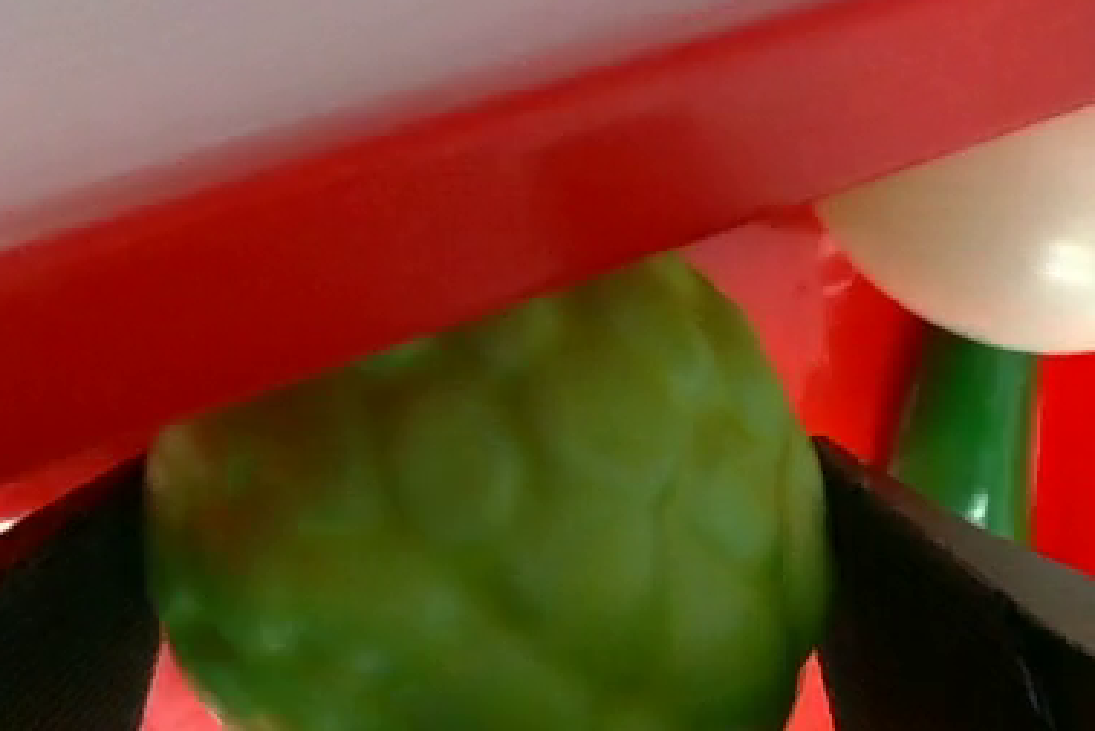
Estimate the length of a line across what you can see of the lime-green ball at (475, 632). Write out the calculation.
True size ≈ 6.3 cm
Edge pixels: (225, 722), (821, 510)
Size in the image = sqrt((821 - 225)^2 + (722 - 510)^2) = 633 px
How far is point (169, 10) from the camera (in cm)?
13.4
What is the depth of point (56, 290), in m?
0.079
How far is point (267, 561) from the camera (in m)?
0.100
